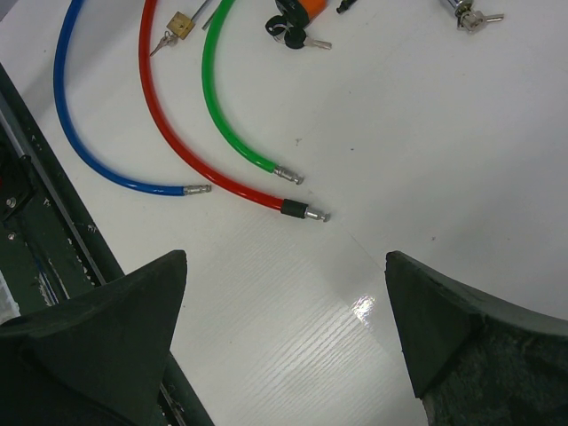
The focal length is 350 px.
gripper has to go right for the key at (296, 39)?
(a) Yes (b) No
(a) Yes
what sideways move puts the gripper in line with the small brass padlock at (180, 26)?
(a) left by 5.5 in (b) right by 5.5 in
(a) left by 5.5 in
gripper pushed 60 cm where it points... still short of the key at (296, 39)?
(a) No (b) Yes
(a) No
